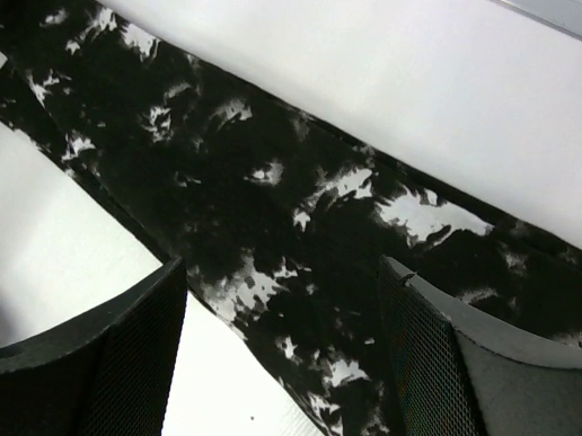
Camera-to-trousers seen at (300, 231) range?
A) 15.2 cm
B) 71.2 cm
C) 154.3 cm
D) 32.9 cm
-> D
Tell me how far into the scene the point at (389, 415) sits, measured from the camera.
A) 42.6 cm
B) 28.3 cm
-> B
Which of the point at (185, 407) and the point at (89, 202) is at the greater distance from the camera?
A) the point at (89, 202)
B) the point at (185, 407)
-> A
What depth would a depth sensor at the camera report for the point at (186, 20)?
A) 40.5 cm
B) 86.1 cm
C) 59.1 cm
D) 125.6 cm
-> A
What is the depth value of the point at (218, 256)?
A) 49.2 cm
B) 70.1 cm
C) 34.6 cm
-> C
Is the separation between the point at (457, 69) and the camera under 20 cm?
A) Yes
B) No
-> B
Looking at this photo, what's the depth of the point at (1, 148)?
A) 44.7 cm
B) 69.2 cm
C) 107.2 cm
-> A
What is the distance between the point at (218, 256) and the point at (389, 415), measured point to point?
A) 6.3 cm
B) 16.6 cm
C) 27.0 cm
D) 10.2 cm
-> B
